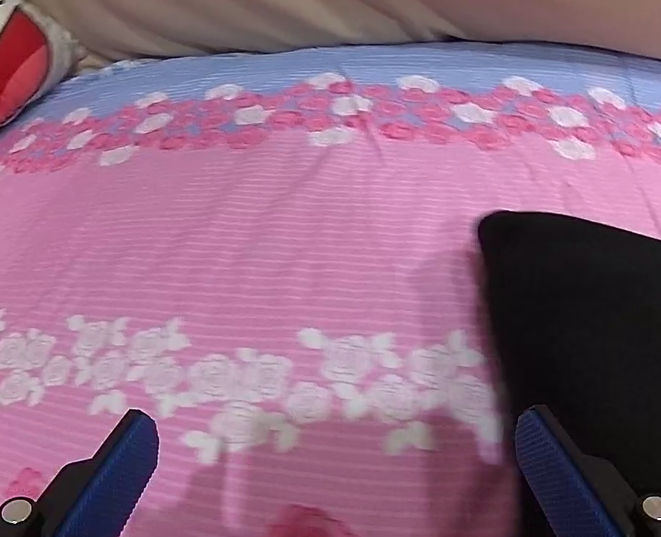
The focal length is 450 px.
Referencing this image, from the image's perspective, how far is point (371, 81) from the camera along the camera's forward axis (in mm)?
417

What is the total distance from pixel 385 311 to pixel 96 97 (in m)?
0.48

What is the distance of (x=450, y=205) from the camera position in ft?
0.92

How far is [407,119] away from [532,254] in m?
0.20

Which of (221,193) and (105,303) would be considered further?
(221,193)

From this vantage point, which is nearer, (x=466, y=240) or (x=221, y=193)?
(x=466, y=240)

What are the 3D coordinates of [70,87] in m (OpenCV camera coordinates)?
(-0.368, -0.259, 0.532)

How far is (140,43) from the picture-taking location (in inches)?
19.77

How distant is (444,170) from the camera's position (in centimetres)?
30.7

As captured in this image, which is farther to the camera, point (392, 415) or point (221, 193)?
point (221, 193)

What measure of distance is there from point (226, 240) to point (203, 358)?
0.09m

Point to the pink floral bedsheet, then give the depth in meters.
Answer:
(263,251), 0.267 meters

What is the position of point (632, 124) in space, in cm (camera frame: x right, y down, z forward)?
(28.1, -13.9, 34.2)

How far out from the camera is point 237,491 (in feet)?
0.56

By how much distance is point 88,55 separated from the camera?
53.8 centimetres

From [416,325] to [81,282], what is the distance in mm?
210

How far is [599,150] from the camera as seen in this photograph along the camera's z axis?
0.32 m

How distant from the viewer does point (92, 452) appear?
184 millimetres
